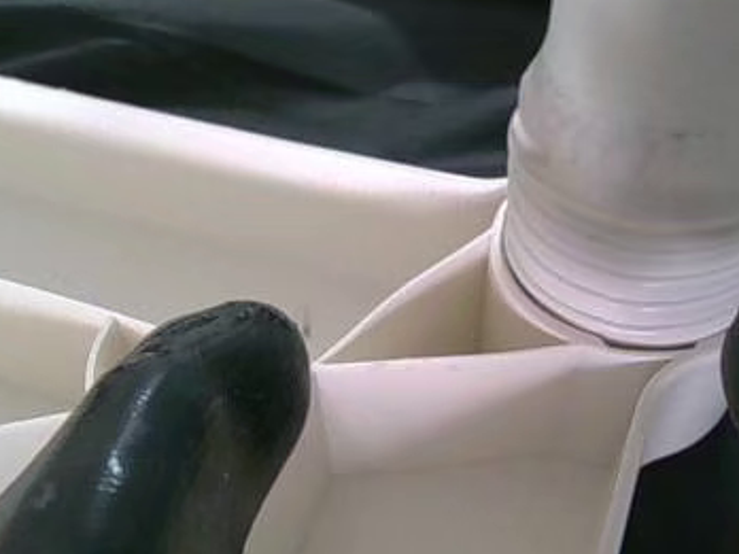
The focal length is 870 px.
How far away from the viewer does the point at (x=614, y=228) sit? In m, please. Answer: 0.136 metres
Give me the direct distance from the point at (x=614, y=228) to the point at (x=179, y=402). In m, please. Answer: 0.085 metres
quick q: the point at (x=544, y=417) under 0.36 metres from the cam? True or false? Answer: True
